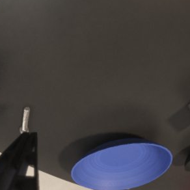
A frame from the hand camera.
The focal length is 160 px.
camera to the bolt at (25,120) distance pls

21.2 centimetres

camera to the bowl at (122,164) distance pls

31.2 centimetres

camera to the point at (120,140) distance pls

22.6 centimetres

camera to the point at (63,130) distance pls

24.2 centimetres

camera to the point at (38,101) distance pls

20.4 centimetres

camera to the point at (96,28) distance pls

15.5 centimetres

